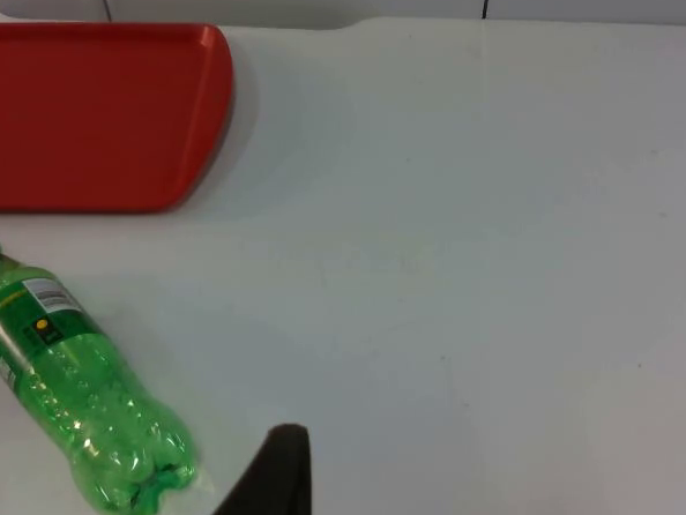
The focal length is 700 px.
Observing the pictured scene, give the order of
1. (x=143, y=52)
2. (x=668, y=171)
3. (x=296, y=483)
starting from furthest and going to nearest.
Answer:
(x=143, y=52), (x=668, y=171), (x=296, y=483)

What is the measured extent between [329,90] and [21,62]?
0.30m

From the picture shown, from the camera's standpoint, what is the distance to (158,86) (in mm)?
655

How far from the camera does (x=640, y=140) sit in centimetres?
59.9

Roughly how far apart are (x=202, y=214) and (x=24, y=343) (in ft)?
0.60

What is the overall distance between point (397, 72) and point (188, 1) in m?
0.24

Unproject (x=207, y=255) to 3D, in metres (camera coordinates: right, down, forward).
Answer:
(-0.100, -0.001, 0.520)

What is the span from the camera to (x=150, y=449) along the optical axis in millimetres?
371

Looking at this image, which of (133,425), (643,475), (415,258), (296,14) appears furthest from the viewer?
(296,14)

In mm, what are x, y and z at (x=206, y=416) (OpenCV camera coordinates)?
(-84, 98, 432)

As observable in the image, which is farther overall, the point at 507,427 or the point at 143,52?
the point at 143,52

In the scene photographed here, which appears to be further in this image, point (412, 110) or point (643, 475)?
point (412, 110)

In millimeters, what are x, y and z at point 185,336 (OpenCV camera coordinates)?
(-106, 53, 472)

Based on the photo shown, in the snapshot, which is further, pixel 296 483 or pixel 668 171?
pixel 668 171

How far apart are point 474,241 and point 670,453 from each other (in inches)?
7.62

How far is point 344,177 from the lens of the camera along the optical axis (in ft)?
1.88

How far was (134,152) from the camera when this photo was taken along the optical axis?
59.3 centimetres

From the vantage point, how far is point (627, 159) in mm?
582

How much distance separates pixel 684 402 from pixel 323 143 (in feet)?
1.11

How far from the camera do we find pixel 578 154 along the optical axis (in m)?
0.59

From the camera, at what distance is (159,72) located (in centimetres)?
67.0

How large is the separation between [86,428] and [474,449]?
219 mm

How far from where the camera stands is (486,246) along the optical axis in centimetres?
52.1
